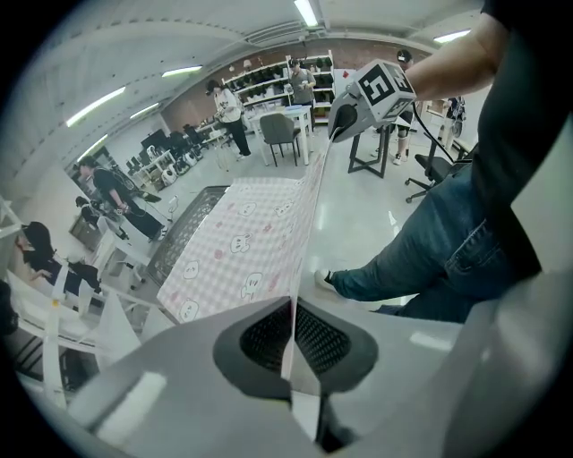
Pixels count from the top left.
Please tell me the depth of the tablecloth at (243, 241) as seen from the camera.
around 47.6 centimeters
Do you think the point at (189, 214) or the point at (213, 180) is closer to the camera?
the point at (189, 214)
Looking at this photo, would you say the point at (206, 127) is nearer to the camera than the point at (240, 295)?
nope
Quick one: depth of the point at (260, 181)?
around 67.8 centimeters
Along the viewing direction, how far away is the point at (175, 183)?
around 264.4 centimeters
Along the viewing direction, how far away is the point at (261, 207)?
around 56.5 centimeters
